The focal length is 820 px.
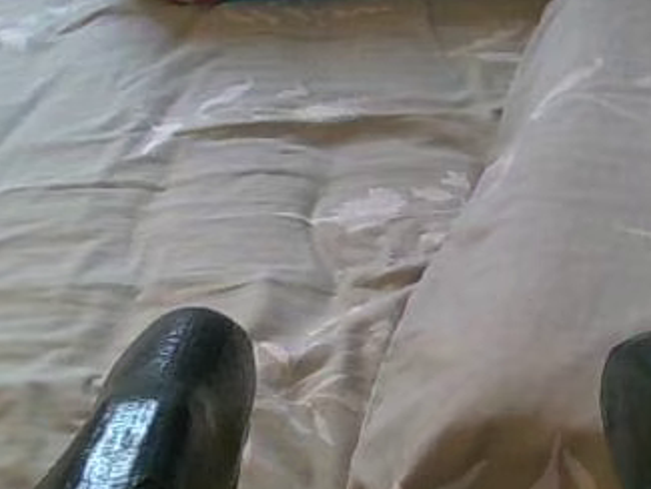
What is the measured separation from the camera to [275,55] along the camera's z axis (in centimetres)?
84.6

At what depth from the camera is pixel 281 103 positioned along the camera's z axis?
2.547 feet

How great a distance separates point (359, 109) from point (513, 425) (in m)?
0.464

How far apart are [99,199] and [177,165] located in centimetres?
7.4

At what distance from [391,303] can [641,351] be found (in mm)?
447

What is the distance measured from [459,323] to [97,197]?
379mm

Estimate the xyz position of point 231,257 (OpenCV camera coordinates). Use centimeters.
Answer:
(-7.1, 1.1, 60.5)

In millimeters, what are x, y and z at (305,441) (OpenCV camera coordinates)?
(-13, 113, 451)

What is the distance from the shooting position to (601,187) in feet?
1.541

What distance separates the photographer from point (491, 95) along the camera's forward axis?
29.79 inches

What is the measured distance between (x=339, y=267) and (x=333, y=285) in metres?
0.021

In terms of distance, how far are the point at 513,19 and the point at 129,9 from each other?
43.3cm

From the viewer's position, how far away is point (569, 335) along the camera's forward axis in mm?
367

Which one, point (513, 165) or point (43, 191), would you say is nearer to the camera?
point (513, 165)

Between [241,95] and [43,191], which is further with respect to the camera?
[241,95]

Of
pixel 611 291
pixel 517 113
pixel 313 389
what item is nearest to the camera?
pixel 611 291

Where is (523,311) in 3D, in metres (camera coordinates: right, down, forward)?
(0.097, 0.033, 0.389)

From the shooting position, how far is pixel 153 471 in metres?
0.065

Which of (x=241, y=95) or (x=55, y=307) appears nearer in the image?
(x=55, y=307)

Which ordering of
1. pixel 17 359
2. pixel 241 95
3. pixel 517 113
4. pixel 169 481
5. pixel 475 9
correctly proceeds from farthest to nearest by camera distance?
pixel 475 9, pixel 241 95, pixel 517 113, pixel 17 359, pixel 169 481

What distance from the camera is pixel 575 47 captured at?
639 millimetres

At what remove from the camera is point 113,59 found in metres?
0.861

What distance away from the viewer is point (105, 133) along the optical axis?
0.757 metres
